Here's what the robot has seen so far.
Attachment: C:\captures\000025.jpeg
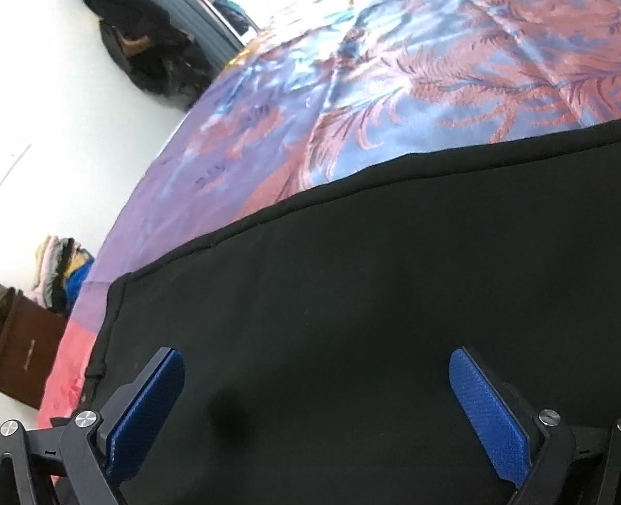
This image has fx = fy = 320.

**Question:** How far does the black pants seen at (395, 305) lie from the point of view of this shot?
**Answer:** 4.8 inches

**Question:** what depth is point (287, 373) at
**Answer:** 5.0 inches

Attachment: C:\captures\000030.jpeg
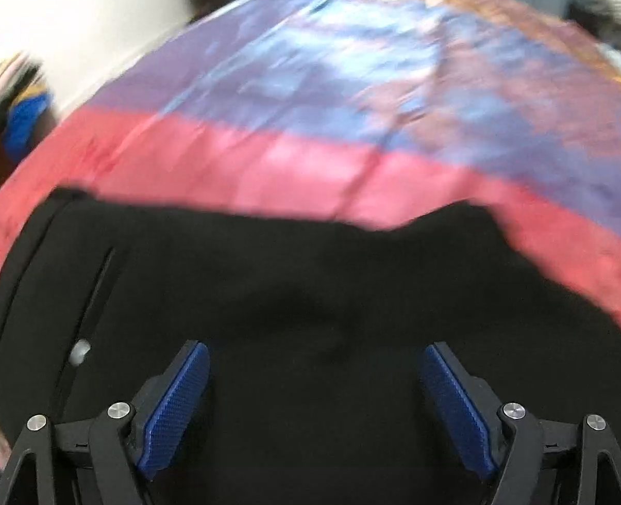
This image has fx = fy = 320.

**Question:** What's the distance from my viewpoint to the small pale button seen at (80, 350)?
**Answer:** 5.0 inches

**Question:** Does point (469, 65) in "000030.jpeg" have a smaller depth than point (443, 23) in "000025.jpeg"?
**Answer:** nope

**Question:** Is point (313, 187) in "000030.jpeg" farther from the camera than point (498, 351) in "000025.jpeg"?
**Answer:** yep

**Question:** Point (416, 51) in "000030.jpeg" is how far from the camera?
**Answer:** 14.6 inches

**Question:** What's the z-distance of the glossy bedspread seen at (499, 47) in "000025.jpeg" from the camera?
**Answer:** 7.7 inches

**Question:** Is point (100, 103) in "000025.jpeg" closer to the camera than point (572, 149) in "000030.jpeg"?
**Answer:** nope

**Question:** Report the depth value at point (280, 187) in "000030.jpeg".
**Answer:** 8.8 inches

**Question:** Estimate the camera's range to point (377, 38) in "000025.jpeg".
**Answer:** 13.0 inches

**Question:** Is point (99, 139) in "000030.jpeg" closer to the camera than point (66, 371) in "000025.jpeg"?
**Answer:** yep

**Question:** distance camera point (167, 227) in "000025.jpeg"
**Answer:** 13.2 inches

